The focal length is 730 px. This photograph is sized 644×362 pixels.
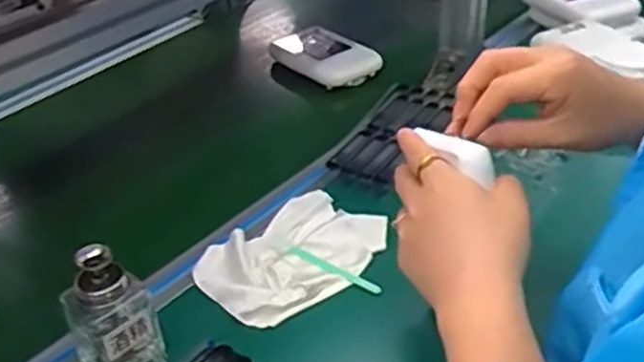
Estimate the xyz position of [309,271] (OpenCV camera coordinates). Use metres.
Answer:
(-0.012, 0.079, 0.633)

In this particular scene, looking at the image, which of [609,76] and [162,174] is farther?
[162,174]

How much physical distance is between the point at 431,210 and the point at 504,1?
0.647 m

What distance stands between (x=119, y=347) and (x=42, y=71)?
0.797 feet

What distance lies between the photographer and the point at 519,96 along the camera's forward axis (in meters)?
0.497

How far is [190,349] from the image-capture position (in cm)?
56.8

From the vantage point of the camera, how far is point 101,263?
0.498m

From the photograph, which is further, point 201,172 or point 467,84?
point 201,172

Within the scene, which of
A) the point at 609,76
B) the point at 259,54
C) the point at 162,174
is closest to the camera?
the point at 609,76

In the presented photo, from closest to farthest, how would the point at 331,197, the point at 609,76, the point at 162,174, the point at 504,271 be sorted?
the point at 504,271
the point at 609,76
the point at 331,197
the point at 162,174

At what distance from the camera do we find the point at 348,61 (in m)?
0.951

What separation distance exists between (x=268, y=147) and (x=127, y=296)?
473mm

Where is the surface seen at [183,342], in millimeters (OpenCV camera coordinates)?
(-111, 130, 578)

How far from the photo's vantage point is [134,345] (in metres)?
0.527

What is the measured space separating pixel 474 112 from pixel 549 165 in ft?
0.910

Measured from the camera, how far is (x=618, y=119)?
507 mm

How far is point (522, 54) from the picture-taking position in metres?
0.509

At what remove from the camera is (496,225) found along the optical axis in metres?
0.458

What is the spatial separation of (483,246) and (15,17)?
1.326 feet

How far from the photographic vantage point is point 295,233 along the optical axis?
693 millimetres

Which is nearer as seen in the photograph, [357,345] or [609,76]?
[609,76]

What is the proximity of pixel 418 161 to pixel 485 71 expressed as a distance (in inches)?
3.01

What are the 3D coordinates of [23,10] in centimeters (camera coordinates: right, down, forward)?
(-24.5, -14.1, 57.6)
